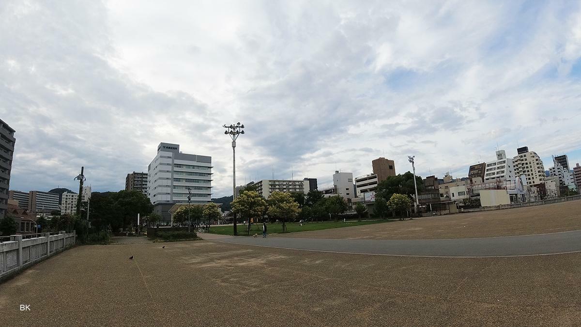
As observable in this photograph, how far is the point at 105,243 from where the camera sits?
98.5ft

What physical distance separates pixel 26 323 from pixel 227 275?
4.97 metres

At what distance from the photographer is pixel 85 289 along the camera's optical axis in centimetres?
798

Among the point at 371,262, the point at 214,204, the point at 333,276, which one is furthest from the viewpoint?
the point at 214,204

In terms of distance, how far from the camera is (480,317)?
15.4 feet

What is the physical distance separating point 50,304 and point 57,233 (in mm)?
20598

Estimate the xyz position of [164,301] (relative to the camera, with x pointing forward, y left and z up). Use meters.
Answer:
(6.46, 2.73, -2.98)

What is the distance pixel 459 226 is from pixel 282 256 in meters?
19.3

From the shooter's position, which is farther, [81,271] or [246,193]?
[246,193]

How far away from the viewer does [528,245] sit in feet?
37.2

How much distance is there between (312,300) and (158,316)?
2.93 meters

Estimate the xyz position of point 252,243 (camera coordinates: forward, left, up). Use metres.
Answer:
(22.16, 2.82, -5.96)

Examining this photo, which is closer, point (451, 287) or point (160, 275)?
point (451, 287)

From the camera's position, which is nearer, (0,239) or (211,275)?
(211,275)

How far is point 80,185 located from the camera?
100 ft

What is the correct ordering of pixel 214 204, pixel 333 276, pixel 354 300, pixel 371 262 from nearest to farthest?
pixel 354 300 → pixel 333 276 → pixel 371 262 → pixel 214 204

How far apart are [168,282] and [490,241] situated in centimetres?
1385

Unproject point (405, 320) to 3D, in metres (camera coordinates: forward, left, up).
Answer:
(4.73, -1.83, -2.48)

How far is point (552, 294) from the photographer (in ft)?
18.0

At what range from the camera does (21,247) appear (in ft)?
38.6

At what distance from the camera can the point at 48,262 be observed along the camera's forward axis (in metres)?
14.9

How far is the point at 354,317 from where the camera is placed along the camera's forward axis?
197 inches

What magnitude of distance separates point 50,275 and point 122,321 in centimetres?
777
